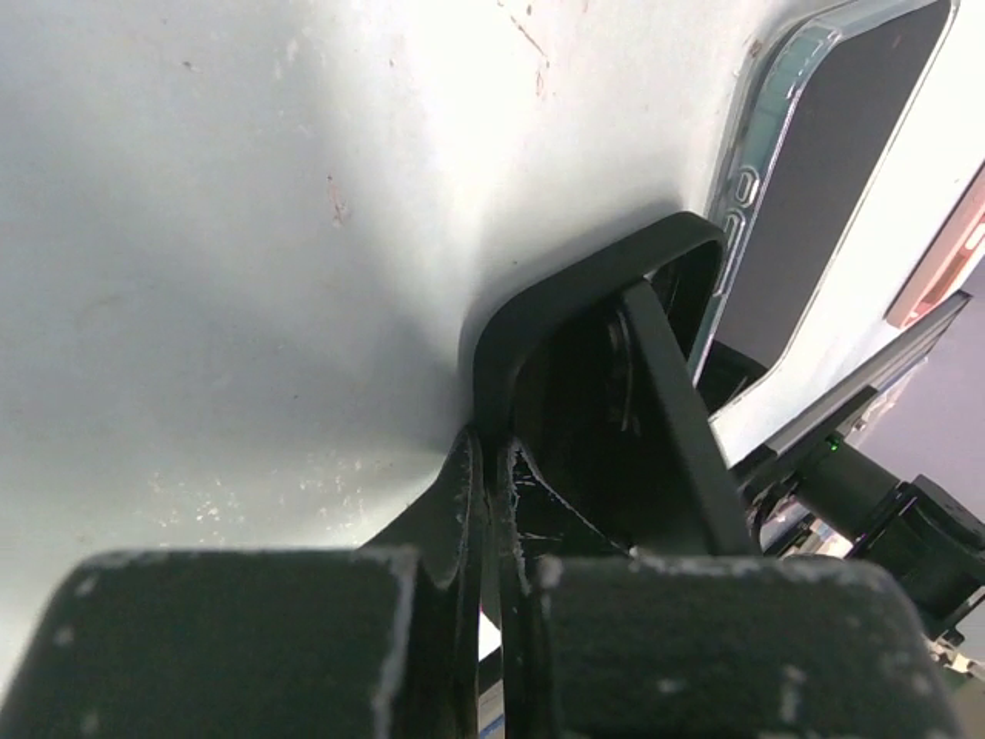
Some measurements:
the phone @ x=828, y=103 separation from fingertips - 11.8 centimetres.
